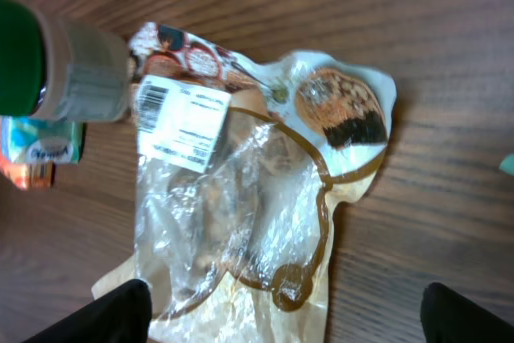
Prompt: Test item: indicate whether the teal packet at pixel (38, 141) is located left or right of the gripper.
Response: left

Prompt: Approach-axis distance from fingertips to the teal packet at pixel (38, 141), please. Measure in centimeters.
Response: approx. 15.8 cm

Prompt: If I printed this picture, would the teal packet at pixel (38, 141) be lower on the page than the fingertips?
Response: no

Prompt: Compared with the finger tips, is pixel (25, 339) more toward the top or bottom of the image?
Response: bottom

